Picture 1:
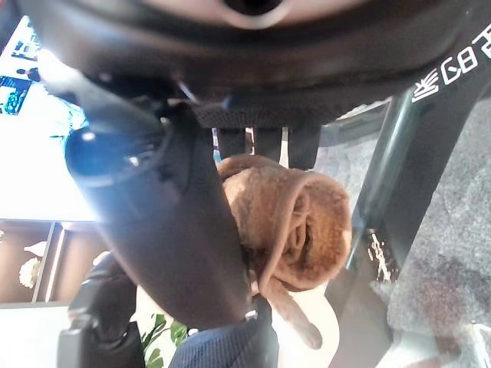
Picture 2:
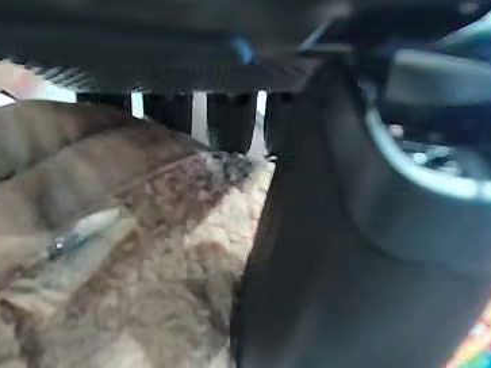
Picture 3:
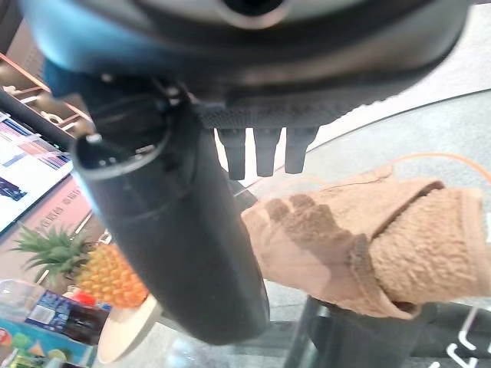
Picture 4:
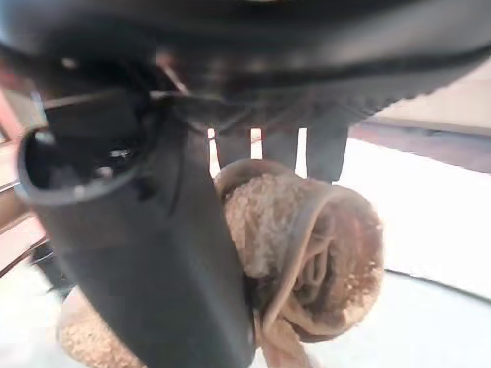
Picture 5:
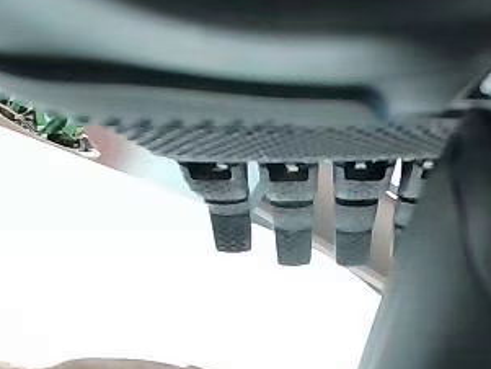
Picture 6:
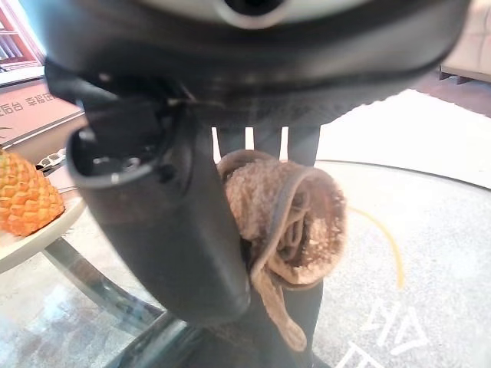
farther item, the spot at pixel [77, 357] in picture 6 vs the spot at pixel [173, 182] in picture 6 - The spot at pixel [77, 357] in picture 6
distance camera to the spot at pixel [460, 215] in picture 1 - 47.4 cm
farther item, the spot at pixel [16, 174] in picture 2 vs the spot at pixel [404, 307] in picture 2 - The spot at pixel [16, 174] in picture 2
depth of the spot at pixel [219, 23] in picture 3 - 4.2 cm
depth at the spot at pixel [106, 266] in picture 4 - 6.5 cm
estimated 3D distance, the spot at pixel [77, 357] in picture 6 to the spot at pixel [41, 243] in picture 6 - 43.5 cm
